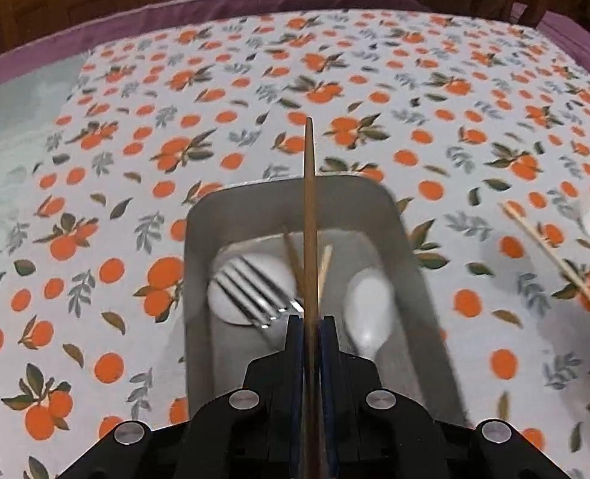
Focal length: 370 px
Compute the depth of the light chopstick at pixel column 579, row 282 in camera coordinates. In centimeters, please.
Looks like 22.7 cm.

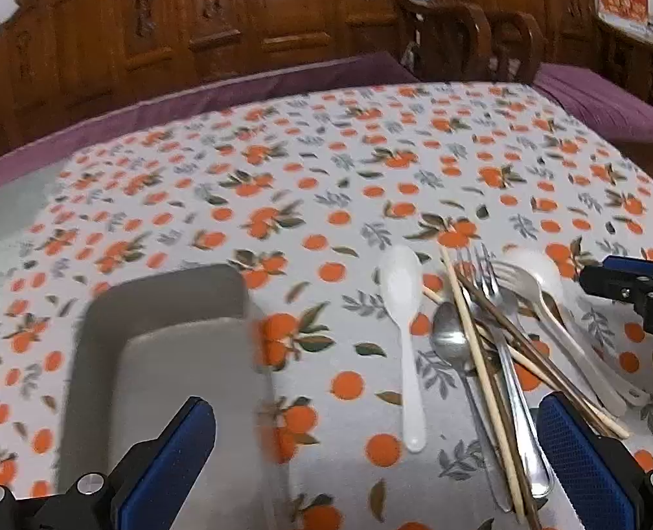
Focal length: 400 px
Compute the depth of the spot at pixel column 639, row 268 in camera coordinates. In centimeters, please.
Looks like 19.0 cm.

